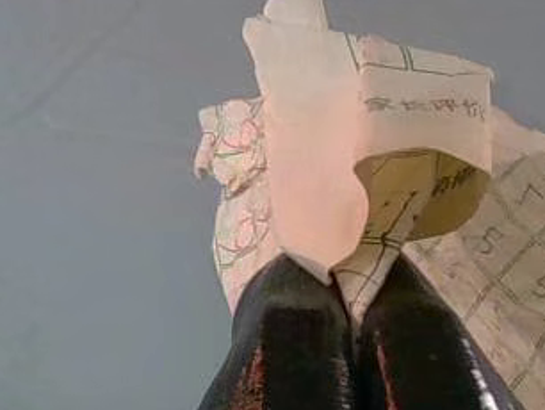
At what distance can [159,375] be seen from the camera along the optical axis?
141 mm

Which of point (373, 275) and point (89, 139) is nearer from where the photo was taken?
point (373, 275)

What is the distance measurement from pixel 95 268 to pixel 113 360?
0.090 ft

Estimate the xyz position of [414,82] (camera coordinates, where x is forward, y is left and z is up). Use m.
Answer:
(0.091, -0.018, 0.015)

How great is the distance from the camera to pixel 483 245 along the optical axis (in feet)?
0.441

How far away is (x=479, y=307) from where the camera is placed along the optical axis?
0.143 metres

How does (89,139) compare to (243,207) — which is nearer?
(243,207)

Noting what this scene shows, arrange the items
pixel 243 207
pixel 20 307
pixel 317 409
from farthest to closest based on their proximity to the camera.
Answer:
pixel 20 307 → pixel 243 207 → pixel 317 409

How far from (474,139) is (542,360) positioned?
6.1 centimetres

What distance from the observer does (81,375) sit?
0.462 ft

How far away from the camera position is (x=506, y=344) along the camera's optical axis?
0.140 meters

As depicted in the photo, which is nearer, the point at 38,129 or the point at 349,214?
the point at 349,214

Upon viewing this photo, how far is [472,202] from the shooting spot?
91mm

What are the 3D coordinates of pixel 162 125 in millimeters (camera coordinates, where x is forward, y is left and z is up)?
(210, 32, 23)

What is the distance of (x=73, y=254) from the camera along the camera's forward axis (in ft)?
0.549

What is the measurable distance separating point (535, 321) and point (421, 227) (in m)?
0.055

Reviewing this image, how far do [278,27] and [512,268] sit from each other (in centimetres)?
5.9

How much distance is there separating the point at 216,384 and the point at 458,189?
0.128 feet

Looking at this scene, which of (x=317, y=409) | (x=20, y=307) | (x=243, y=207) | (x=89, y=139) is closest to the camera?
(x=317, y=409)

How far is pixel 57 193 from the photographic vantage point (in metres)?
0.185

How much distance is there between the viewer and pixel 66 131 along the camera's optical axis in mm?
207

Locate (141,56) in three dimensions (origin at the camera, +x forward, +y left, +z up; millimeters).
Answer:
(241, 43, 49)
